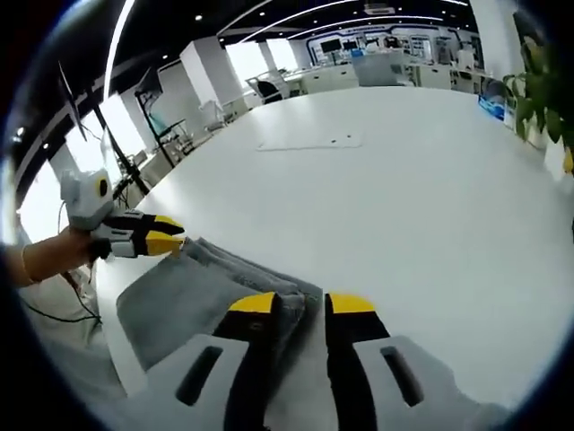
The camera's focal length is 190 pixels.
pixel (304, 230) distance from lens (cm)	22
measured distance pixel (326, 236) to pixel (256, 120) (cm)	69
farther item, pixel (214, 236) vs pixel (321, 365)	pixel (214, 236)
distance from camera to pixel (326, 236) (cm)	20
